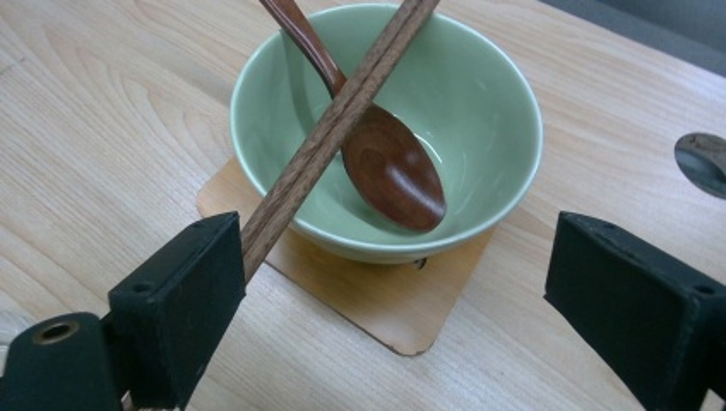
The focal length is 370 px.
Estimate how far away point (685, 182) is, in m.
0.221
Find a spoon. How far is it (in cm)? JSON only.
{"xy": [386, 161], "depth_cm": 17.3}
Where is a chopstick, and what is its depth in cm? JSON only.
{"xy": [273, 214], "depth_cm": 11.8}
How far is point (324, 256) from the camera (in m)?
0.184
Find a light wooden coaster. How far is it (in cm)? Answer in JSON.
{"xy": [394, 298], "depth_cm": 17.6}
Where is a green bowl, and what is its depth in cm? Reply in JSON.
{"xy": [458, 91], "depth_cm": 18.3}
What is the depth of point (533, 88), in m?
0.249
